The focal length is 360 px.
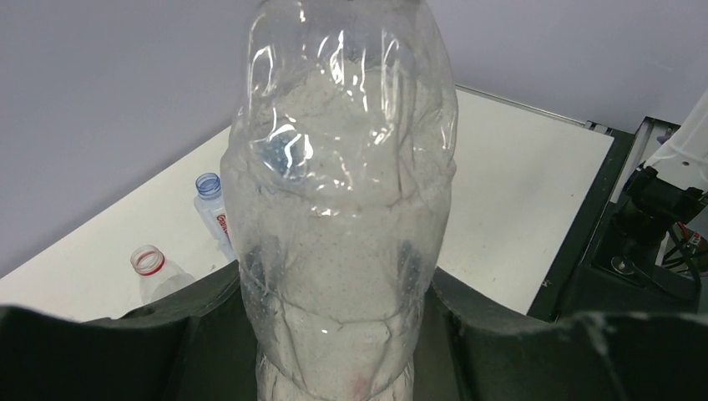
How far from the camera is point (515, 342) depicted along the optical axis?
4.6 centimetres

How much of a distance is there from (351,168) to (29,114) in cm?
67.6

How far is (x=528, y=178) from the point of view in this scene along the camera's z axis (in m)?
0.644

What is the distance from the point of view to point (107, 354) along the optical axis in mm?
49

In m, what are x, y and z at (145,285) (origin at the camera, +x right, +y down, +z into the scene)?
(-0.229, 0.089, 0.397)

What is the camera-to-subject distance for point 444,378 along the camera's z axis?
0.261 ft

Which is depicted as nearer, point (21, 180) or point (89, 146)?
point (21, 180)

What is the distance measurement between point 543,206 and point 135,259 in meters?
0.597

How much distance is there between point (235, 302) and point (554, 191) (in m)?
0.651

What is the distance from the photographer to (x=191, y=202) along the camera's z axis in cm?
67.4

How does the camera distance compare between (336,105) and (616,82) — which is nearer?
(336,105)

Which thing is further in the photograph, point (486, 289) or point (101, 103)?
point (101, 103)

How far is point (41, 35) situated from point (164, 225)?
1.071 ft

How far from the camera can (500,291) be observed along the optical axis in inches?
20.04

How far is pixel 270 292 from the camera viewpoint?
0.096m

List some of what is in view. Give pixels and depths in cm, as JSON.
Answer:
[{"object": "red-ringed bottle", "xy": [151, 266], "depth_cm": 39.1}, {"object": "blue-ringed bottle", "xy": [210, 201], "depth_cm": 44.8}]

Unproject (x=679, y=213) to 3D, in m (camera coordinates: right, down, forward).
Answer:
(0.400, 0.010, 0.436)

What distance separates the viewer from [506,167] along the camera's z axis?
667 mm
